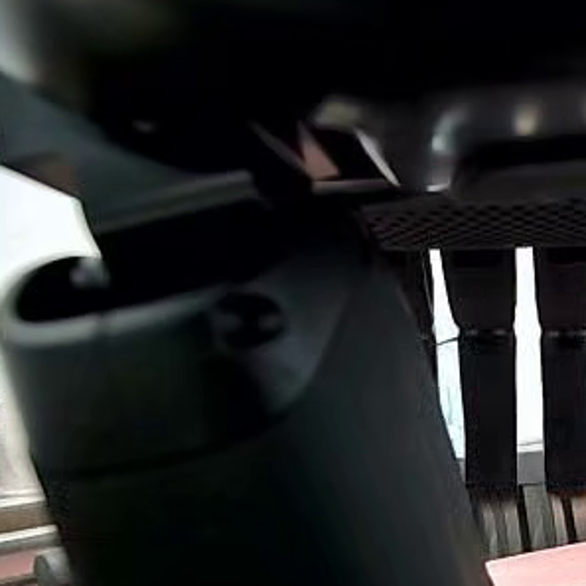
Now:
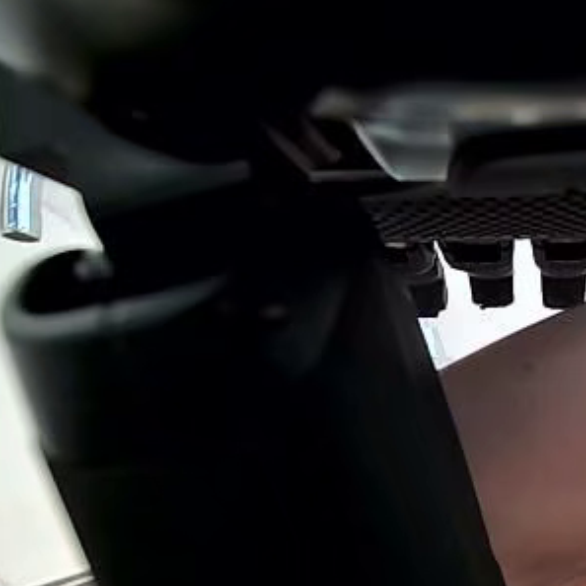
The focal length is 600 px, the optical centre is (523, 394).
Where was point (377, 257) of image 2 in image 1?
on the gripper
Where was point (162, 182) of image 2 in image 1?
on the gripper
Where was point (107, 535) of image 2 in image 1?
on the gripper
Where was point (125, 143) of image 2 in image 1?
on the gripper
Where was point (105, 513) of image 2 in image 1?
on the gripper
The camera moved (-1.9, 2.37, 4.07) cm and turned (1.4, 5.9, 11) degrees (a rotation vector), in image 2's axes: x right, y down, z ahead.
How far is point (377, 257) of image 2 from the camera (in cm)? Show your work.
Same point in image 1: it moves with the camera, so can't triangulate
Depth ≈ 5.4 cm
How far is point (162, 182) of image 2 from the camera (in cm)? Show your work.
Same point in image 1: it moves with the camera, so can't triangulate
Depth ≈ 4.9 cm
